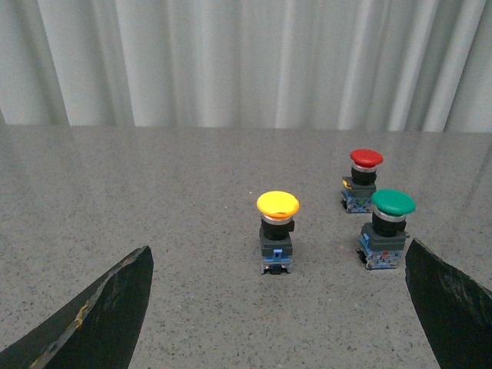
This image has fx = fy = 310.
the yellow cap located at x=275, y=204 grip opening (centimeters) ... 3.7
the yellow cap located at x=275, y=204 depth estimate (centimeters) ... 27.3
